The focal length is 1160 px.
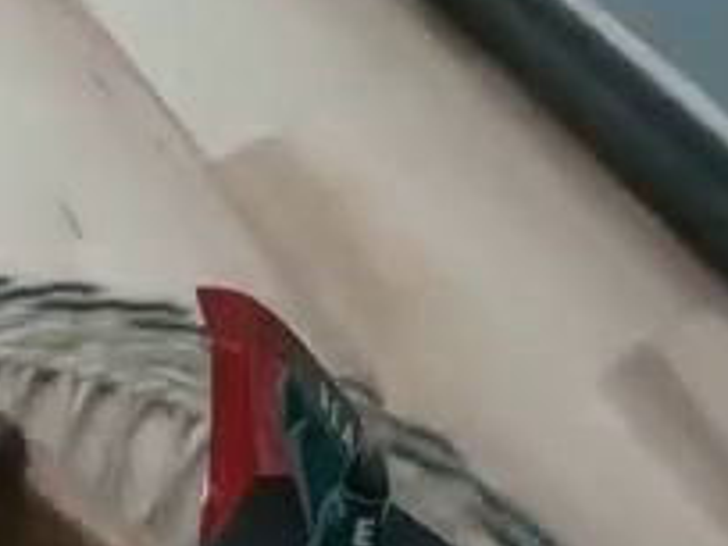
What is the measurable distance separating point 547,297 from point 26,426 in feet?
0.47

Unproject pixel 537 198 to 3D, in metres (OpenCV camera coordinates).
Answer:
(0.048, -0.021, 0.344)

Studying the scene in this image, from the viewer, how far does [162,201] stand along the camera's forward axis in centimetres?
33.5

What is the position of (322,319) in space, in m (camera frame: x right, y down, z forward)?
(-0.012, 0.013, 0.315)

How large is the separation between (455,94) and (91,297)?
0.13 meters

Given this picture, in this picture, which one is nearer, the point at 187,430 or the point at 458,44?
the point at 187,430

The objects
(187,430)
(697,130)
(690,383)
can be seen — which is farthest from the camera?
(697,130)

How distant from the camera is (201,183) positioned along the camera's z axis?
340 millimetres

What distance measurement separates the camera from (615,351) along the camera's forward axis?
1.033ft

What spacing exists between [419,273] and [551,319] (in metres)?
0.04

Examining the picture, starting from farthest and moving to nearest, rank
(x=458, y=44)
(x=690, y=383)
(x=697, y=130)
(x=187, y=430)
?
(x=458, y=44) > (x=697, y=130) > (x=690, y=383) > (x=187, y=430)

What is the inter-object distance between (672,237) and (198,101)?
0.476 ft

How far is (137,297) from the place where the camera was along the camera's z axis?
1.019 ft

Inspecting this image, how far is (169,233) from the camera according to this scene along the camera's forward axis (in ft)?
1.08

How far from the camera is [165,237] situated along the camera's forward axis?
12.88 inches

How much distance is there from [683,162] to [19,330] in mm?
189

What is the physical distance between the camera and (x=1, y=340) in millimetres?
297

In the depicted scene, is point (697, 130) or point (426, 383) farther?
point (697, 130)

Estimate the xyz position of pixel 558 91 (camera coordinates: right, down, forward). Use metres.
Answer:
(0.056, -0.054, 0.359)

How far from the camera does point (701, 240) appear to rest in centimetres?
33.4

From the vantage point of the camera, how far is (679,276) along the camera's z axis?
1.085 ft

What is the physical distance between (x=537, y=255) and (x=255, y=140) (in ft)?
0.29

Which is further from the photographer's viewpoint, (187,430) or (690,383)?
(690,383)
